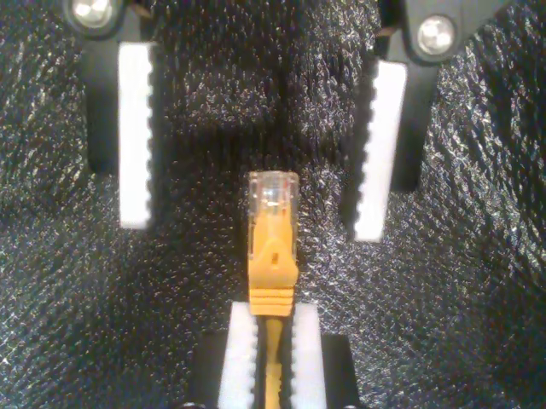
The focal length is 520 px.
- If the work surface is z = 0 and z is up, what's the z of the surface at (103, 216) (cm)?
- It's 0.0 cm up.
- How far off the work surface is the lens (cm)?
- It's 38.3 cm up.
